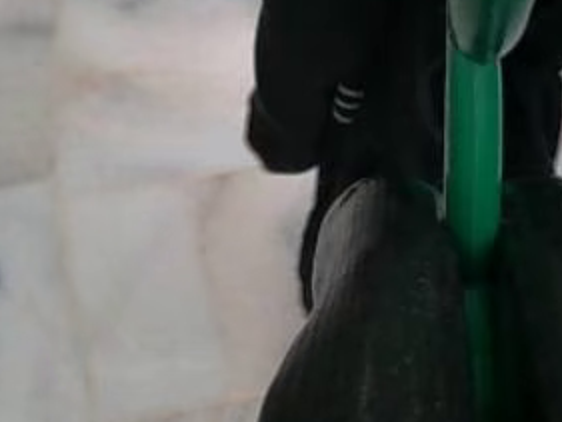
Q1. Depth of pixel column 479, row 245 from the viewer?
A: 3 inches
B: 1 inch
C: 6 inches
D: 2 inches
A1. A

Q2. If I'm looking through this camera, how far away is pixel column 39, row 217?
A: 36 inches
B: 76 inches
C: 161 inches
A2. A

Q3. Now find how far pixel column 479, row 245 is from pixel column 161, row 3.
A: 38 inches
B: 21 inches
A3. A

